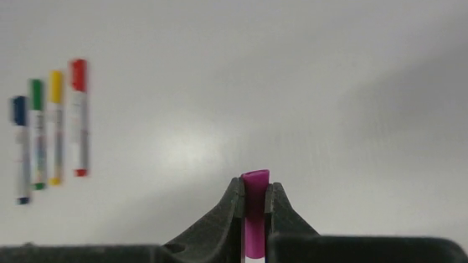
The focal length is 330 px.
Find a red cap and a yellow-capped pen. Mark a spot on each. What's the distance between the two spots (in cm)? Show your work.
Red cap: at (79, 65), depth ≈ 39.6 cm
Yellow-capped pen: at (54, 129), depth ≈ 39.8 cm
Difference across the image ≈ 8.3 cm
Depth difference = 39.8 - 39.6 = 0.2 cm
Total distance = sqrt(difference across the image^2 + depth difference^2) = sqrt(8.3^2 + 0.2^2) = 8.3 cm
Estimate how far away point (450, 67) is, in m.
0.254
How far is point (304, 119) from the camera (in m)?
0.290
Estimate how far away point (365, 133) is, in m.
0.270
